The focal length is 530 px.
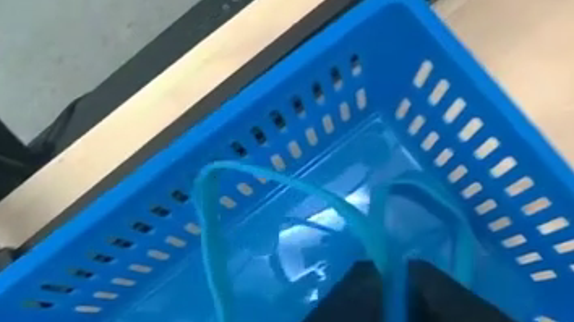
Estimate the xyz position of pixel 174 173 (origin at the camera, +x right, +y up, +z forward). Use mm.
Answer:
(-29, -4, 143)

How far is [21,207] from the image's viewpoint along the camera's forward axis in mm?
198

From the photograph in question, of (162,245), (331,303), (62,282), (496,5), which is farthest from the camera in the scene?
(496,5)

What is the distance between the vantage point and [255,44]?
198mm

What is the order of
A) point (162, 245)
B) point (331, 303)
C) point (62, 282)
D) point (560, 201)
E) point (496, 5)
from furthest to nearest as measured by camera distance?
point (496, 5), point (162, 245), point (62, 282), point (560, 201), point (331, 303)

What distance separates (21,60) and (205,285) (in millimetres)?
1138

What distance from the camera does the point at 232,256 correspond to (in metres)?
0.185

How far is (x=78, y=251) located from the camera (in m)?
0.144

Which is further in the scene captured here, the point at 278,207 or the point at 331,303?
the point at 278,207

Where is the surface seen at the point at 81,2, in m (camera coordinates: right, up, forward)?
(-0.426, 0.332, 1.174)

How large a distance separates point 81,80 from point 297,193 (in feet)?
3.465

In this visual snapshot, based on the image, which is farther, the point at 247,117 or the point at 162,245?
the point at 162,245

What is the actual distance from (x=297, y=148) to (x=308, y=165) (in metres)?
0.013

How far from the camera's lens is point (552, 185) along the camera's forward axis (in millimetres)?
127

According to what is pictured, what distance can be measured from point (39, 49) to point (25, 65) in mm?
45

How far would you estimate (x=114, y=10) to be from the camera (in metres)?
1.160

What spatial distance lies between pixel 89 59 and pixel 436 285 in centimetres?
116.4

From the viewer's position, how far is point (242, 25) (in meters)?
0.200

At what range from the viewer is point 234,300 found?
0.182 meters

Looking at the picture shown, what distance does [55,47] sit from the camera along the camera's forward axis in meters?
1.161

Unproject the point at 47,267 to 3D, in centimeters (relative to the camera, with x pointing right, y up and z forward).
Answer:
(-6.1, -2.8, 14.1)

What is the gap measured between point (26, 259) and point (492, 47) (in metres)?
0.165

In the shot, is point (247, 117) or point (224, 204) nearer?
point (247, 117)
